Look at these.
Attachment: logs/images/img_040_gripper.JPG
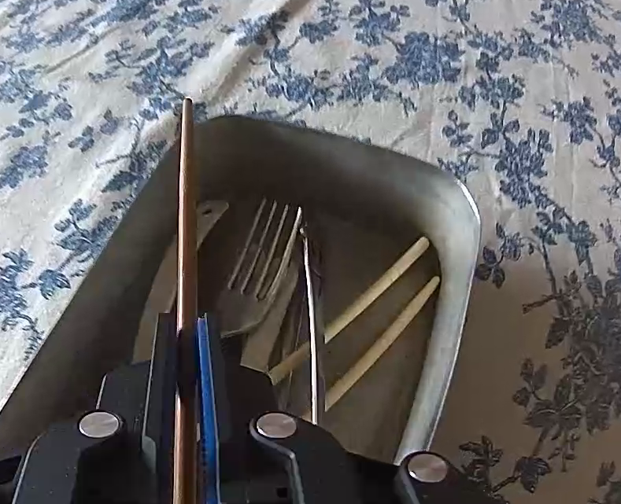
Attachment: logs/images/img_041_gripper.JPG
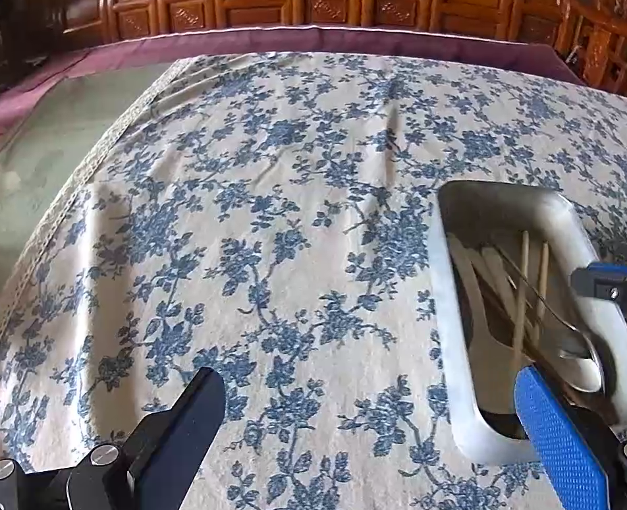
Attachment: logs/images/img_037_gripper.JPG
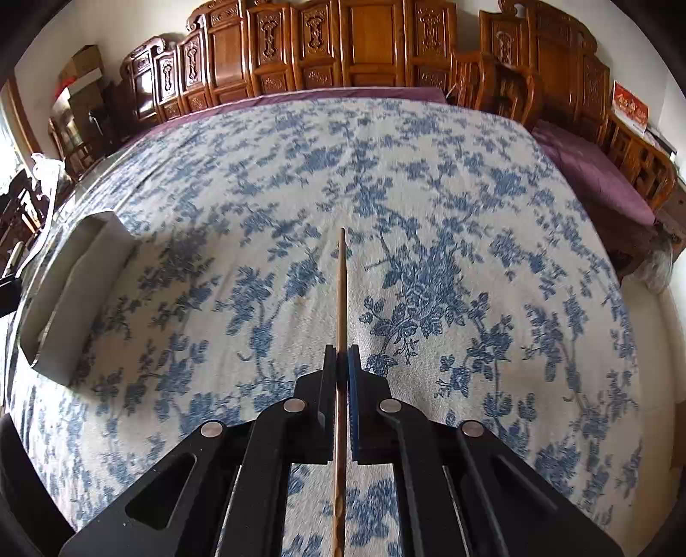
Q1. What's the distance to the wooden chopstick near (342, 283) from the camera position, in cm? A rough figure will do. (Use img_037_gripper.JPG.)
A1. About 16 cm.

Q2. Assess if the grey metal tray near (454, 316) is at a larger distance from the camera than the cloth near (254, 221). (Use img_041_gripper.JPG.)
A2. No

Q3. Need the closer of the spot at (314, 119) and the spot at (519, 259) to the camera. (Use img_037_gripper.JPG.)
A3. The spot at (519, 259) is in front.

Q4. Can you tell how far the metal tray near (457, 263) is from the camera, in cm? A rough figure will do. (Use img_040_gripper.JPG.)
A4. About 18 cm from the camera.

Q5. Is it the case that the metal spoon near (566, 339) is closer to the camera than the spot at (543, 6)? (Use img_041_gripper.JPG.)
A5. Yes

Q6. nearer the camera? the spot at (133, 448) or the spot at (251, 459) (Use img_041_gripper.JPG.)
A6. Closer: the spot at (133, 448)

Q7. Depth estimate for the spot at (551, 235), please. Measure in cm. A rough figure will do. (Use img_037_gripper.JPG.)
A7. I'd estimate 20 cm.

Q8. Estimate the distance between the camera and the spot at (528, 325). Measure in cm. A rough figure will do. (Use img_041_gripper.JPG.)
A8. It's about 26 cm away.

